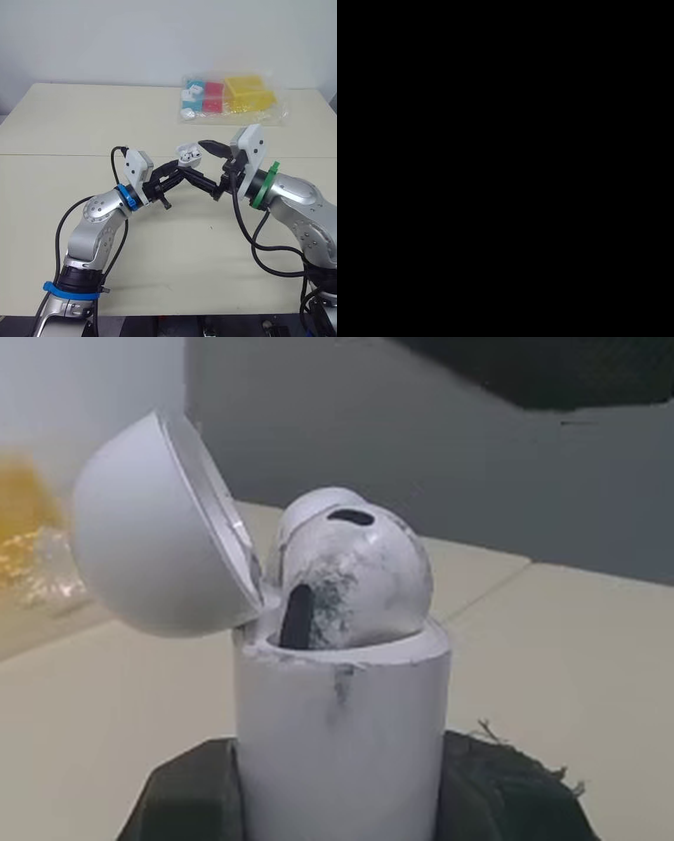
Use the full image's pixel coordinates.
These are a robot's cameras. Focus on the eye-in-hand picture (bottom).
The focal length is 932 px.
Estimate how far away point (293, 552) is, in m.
0.084
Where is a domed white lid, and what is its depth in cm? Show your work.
Location: (163, 531)
Edge pixels: (107, 444), (208, 632)
Span in the image = sqrt((208 - 107)^2 + (632 - 444)^2) = 213 px
Real span ≈ 1.9 cm
Distance = focal length * real span / span in the image = 932 * 1.9 / 213 = 8.3 cm
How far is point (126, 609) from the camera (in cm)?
8.4
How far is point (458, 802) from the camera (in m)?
0.081
